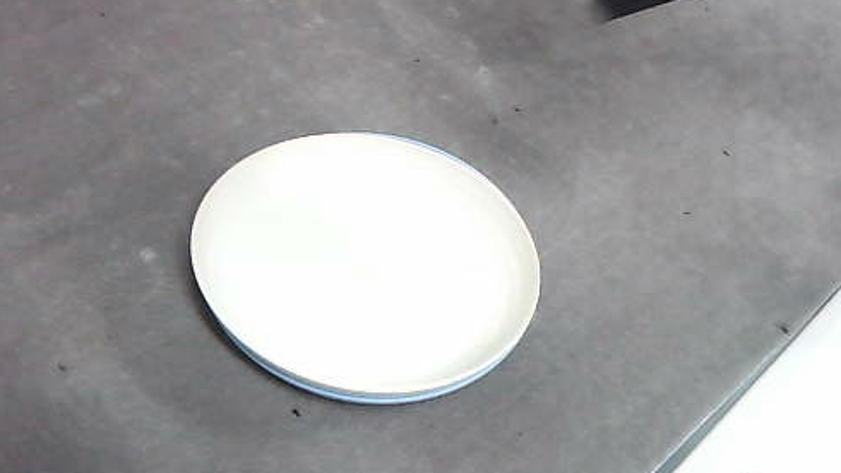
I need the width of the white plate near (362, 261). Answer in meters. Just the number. 0.206
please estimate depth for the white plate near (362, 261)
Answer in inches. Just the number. 18.9
